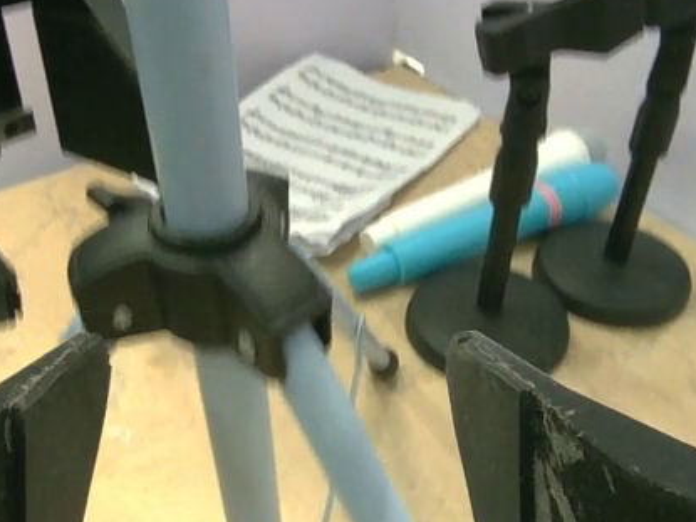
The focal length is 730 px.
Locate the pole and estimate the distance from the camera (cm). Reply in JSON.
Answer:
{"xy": [173, 59], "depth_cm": 13.2}

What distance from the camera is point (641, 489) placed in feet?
0.242

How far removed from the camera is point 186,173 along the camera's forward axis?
147 millimetres

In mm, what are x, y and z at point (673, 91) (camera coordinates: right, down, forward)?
(192, -100, 450)

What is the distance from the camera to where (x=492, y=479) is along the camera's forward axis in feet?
0.398

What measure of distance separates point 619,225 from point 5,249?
47.6 centimetres

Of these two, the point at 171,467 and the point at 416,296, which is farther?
the point at 416,296

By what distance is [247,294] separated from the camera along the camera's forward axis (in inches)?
5.97

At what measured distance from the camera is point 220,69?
13.7 cm

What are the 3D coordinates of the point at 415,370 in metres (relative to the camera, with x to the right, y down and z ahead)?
(0.043, 0.072, 0.487)

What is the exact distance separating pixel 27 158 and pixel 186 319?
1.963 feet

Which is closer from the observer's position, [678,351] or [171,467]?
[171,467]

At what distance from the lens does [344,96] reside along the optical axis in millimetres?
771

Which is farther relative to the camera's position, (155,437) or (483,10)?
(155,437)

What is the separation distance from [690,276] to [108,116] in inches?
17.65

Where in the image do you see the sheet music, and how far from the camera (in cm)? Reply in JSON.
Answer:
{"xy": [349, 135], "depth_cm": 71.4}

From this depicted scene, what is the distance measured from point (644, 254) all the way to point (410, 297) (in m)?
0.176

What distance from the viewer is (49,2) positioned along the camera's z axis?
22.0 cm

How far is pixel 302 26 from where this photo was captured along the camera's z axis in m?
0.799
